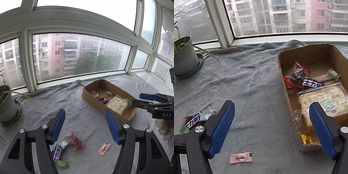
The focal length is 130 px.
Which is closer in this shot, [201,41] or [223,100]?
[223,100]

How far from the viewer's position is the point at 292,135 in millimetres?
257

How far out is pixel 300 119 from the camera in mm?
249

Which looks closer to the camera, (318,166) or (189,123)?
(318,166)

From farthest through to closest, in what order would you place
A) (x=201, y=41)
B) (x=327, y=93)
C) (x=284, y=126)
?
1. (x=201, y=41)
2. (x=284, y=126)
3. (x=327, y=93)

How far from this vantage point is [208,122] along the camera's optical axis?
0.276 ft

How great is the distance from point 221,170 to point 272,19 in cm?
49.9

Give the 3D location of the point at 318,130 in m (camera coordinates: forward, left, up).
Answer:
(0.087, -0.041, -0.033)

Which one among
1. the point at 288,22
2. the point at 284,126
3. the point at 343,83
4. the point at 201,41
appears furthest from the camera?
the point at 201,41

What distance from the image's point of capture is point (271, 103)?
0.322 meters

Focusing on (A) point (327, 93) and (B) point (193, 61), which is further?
(B) point (193, 61)

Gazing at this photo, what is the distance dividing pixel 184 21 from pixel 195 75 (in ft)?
0.951

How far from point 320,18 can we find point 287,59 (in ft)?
0.744

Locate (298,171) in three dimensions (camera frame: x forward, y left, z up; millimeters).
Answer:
(205, -65, -164)

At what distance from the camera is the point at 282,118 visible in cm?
28.9

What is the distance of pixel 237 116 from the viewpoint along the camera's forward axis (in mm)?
315

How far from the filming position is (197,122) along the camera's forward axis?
301 mm

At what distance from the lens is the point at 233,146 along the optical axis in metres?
0.265

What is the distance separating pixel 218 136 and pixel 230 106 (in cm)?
3.1

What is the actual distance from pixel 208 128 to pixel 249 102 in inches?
10.08

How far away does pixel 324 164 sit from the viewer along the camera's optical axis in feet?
0.655

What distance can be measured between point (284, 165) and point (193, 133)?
209 millimetres

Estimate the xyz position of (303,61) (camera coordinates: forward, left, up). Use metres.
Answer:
(0.368, -0.124, 0.074)
